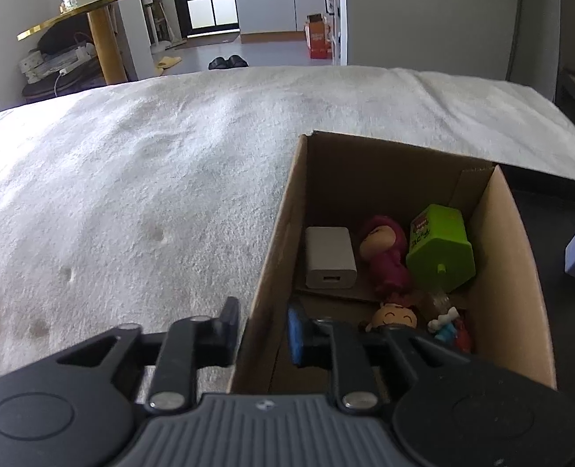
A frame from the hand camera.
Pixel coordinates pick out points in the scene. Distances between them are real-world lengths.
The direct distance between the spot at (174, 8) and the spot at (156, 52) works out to 0.545 m.
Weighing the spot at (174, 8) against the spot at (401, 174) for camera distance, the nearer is the spot at (401, 174).
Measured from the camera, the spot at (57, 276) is 0.270 m away.
